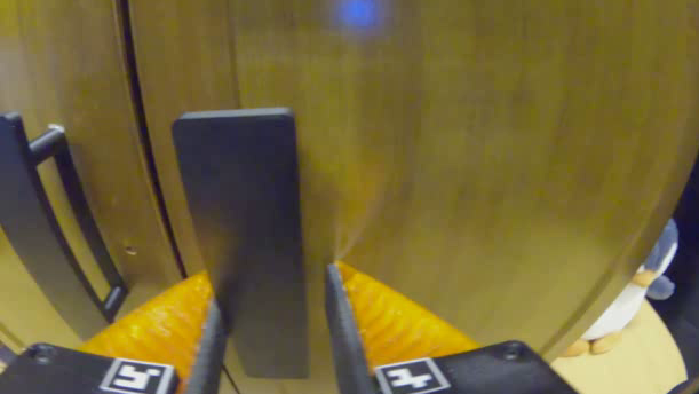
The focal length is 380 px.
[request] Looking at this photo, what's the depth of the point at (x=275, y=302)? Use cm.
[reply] Depth: 12.9 cm.
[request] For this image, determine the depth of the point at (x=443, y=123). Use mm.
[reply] 117 mm or so.
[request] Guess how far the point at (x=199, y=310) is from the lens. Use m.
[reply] About 0.118 m from the camera.
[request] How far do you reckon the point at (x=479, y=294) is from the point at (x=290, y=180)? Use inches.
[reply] approx 5.2 in
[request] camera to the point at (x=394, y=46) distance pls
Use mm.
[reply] 100 mm.
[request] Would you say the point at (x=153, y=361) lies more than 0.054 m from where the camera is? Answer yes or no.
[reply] Yes.
